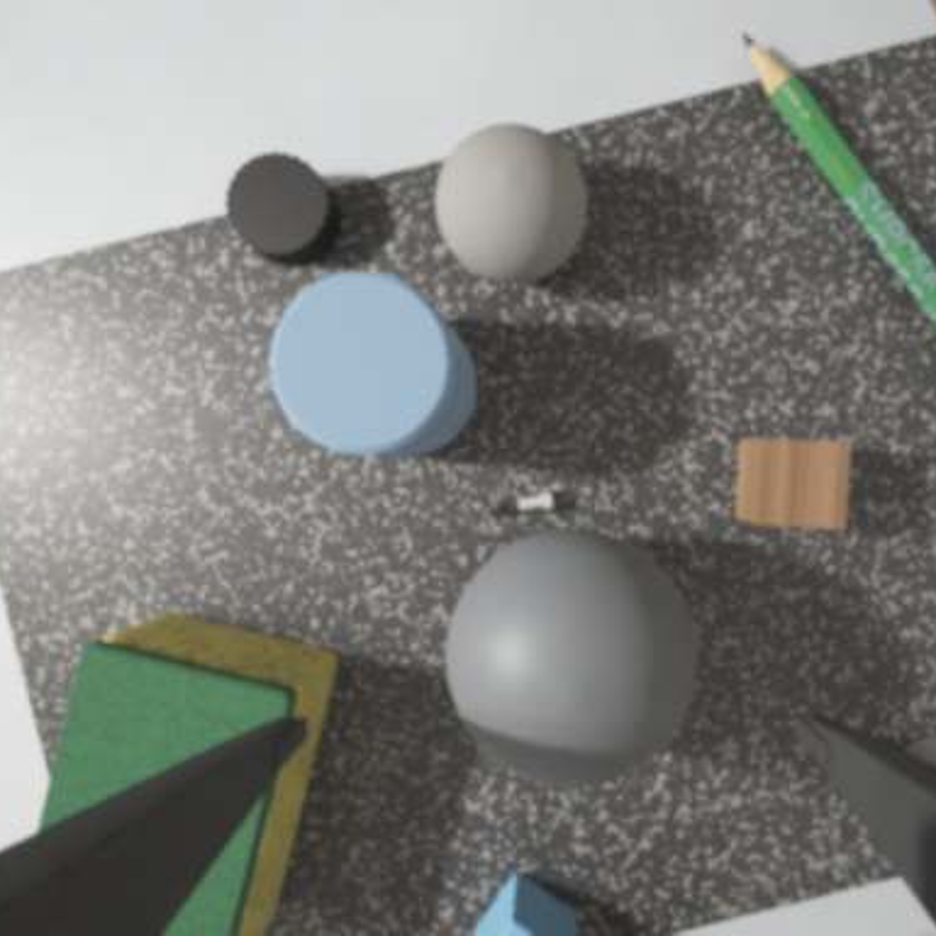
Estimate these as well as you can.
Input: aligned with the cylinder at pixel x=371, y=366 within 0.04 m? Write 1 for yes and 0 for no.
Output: 0
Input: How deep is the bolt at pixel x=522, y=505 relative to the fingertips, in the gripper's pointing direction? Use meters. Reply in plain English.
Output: Roughly 0.059 m.
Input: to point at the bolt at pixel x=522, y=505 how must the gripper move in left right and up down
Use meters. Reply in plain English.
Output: Shift it 0.009 m to the left and 0.047 m up.
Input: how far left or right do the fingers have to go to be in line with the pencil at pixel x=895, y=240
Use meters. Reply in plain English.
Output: It comes to 0.105 m to the right.
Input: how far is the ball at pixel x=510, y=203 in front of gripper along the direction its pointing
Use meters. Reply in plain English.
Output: Something like 0.021 m.
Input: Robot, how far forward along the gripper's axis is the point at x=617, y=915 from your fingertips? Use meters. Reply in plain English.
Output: Approx. 0.065 m.
